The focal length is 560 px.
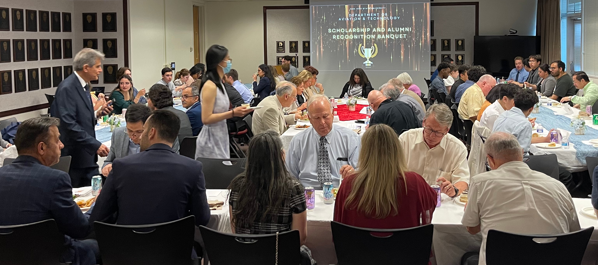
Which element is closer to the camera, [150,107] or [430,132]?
[430,132]

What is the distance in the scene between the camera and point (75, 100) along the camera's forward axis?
434 centimetres

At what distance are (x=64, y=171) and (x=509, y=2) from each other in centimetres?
1385

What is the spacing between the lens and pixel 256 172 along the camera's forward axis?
2.81 m

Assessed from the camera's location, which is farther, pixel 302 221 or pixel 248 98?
pixel 248 98

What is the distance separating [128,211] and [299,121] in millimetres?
4434

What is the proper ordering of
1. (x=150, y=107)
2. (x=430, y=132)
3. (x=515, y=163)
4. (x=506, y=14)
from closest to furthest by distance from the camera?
1. (x=515, y=163)
2. (x=430, y=132)
3. (x=150, y=107)
4. (x=506, y=14)

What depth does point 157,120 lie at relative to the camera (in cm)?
296

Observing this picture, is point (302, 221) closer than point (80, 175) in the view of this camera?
Yes

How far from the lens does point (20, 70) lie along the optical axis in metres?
10.2

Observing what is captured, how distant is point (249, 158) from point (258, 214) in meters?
0.28

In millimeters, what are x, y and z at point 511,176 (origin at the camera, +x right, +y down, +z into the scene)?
(1061, 222, 2745)

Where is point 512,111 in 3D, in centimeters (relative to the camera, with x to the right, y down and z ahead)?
(198, -20, 511)

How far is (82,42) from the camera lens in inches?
478

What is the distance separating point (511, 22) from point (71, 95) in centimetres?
1355

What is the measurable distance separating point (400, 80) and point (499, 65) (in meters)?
7.92

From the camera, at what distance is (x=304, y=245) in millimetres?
3204

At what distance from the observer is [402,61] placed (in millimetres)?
15408

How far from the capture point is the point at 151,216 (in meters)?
2.86

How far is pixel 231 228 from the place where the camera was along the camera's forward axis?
3.01 meters

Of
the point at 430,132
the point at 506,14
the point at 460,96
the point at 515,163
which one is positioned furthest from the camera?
the point at 506,14

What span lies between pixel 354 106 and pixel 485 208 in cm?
607

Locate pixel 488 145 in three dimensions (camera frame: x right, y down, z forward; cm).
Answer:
(102, 7, 297)
